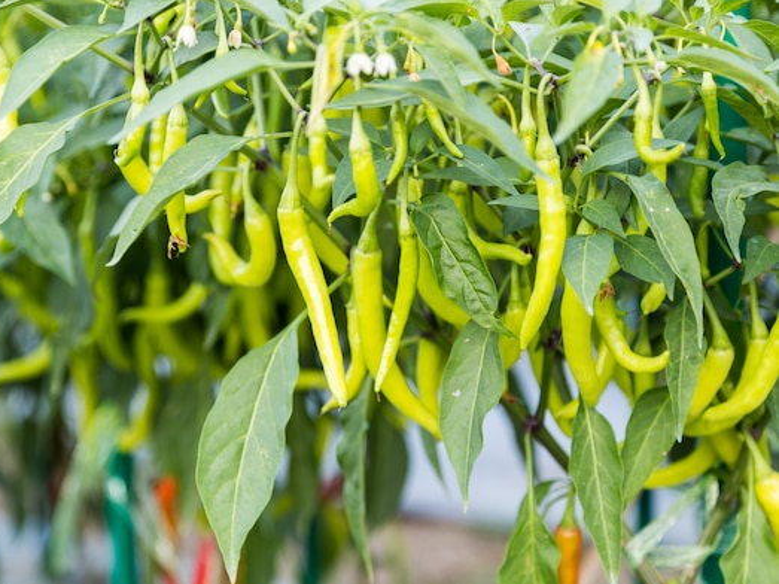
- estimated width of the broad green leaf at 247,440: 38 millimeters
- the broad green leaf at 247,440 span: 116 millimeters
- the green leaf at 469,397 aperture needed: 27 millimeters
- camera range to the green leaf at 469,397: 820 millimeters
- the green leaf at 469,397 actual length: 84 millimeters
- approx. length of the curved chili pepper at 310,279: 117 millimeters
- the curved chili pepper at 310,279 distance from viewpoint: 775 millimeters
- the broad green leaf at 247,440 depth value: 813 millimeters
